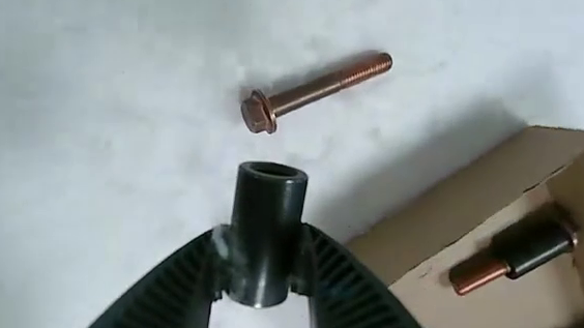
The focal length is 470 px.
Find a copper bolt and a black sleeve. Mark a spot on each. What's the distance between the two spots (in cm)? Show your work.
Copper bolt: pixel (314, 93), depth ≈ 23.7 cm
Black sleeve: pixel (270, 199), depth ≈ 12.4 cm
Offset in the image plane ≈ 5.4 cm
Depth offset = 23.7 - 12.4 = 11.3 cm
Straight-line distance = √(offset in the image plane² + depth offset²) = √(5.4² + 11.3²) = 12.5 cm
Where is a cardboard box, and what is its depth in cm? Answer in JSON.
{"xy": [436, 213], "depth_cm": 25.8}
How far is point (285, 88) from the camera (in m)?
0.238
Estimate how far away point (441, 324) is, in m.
0.311
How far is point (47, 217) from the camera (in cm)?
22.0
